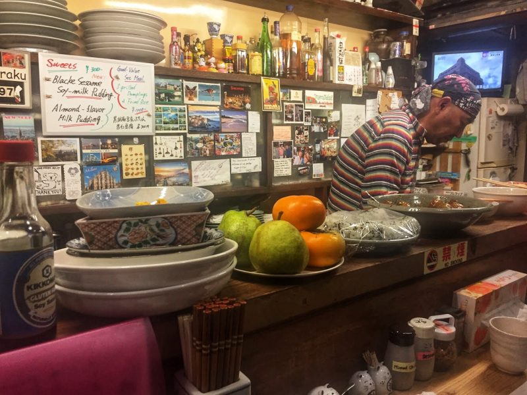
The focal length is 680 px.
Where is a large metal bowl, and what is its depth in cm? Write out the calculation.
Pixel: (434, 214)
Opposite edges: (368, 203), (489, 210)
Span in pixels = √((489 − 368)² + (210 − 203)²) = 121 px
Real span ≈ 28.4 cm
Depth = focal length × real span / span in pixels = 680 × 28.4 / 121 = 159.6 cm
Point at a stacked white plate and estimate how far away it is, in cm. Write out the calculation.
Pixel: (123, 35)
Opposite edges: (80, 26), (163, 44)
Span in pixels = √((163 − 80)² + (44 − 26)²) = 85 px
Real span ≈ 26.3 cm
Depth = focal length × real span / span in pixels = 680 × 26.3 / 85 = 210.4 cm
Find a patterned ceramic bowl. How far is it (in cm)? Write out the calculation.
Pixel: (143, 231)
Opposite edges: (83, 234), (204, 226)
Span in pixels = √((204 − 83)² + (234 − 226)²) = 121 px
Real span ≈ 20.6 cm
Depth = focal length × real span / span in pixels = 680 × 20.6 / 121 = 115.8 cm
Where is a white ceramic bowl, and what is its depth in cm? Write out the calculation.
Pixel: (139, 269)
Opposite edges: (56, 276), (231, 261)
Span in pixels = √((231 − 56)² + (276 − 261)²) = 176 px
Real span ≈ 29.4 cm
Depth = focal length × real span / span in pixels = 680 × 29.4 / 176 = 113.6 cm
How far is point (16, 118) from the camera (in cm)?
202.4
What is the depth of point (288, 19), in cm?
265.4
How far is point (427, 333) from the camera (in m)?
1.449
